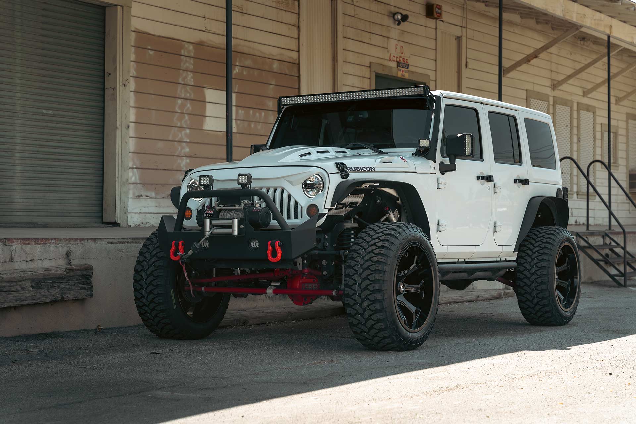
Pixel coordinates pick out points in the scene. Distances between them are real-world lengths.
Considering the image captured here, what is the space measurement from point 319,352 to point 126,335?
1.97 metres

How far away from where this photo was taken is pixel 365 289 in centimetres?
611

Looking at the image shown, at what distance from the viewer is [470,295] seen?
11.2 m

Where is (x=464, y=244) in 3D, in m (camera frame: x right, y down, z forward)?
(1.31, 0.29, 7.59)

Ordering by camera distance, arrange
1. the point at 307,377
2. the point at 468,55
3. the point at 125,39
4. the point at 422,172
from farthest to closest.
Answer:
the point at 468,55
the point at 125,39
the point at 422,172
the point at 307,377

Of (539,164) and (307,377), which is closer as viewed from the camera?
(307,377)

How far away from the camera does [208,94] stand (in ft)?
40.5

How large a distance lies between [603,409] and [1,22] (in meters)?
8.47

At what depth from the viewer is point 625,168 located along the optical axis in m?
23.6

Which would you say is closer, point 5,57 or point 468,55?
point 5,57

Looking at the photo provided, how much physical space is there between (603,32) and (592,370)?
11271 mm

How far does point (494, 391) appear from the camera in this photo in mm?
4895

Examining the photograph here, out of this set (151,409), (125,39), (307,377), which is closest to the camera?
(151,409)

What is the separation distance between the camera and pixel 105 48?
1116 cm

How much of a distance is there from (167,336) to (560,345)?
328cm

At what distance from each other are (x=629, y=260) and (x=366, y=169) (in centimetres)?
966

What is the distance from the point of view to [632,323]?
28.2ft

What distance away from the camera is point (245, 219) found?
6.14 m

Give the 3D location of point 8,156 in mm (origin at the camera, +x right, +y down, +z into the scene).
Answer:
(-3776, -673, 10320)

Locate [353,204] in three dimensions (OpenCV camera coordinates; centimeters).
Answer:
(28, -6, 673)

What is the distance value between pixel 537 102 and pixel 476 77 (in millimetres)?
2771

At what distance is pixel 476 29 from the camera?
58.6ft

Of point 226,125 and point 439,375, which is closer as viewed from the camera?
point 439,375
